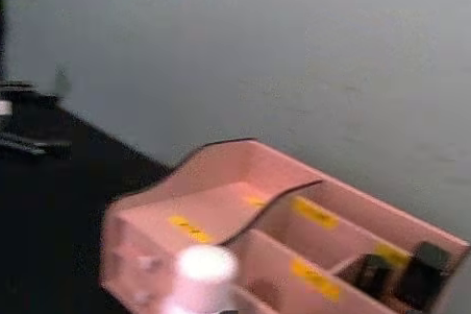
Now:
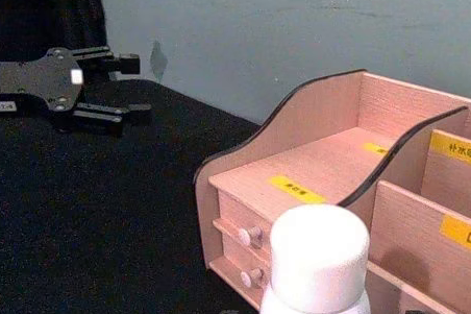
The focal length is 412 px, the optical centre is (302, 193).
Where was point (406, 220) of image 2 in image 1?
[268, 259]
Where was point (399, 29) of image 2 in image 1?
[284, 109]
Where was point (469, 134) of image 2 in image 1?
[320, 201]
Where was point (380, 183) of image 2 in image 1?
[254, 231]
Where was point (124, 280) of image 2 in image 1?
[25, 292]
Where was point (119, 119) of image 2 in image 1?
[39, 151]
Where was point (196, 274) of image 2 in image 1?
[93, 291]
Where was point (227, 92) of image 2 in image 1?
[131, 127]
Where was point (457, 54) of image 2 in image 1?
[324, 137]
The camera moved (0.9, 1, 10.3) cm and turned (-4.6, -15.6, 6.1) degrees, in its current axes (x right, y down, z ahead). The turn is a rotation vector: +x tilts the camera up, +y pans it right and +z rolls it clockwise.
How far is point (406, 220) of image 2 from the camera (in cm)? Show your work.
Match in image 1: (268, 259)
Lens distortion: small
Without the rotation = (268, 259) rotated by (4.6, 15.6, -6.1) degrees = (386, 223)
Parallax in x = 386 - 406 = -20 px
Pixels from centre = 386 - 302 = 84 px
Depth = (focal length * move right - pixels from centre * move ahead) / parallax = (412 * 0.9 - 84 * 10.3) / (-20) = (370.8 - 865.2) / (-20) = -494.4 / (-20) = 24.7 cm
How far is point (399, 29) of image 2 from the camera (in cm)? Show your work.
Match in image 1: (284, 109)
Lens distortion: small
Without the rotation = (284, 109) rotated by (4.6, 15.6, -6.1) degrees = (387, 68)
Parallax in y = 68 - 29 = 39 px
Pixels from centre = 68 - 193 = -125 px
Depth = (focal length * move down - pixels from centre * move ahead) / parallax = (412 * 1 - (-125) * 10.3) / 39 = (412 - (-1287.5)) / 39 = 1699.5 / 39 = 43.6 cm
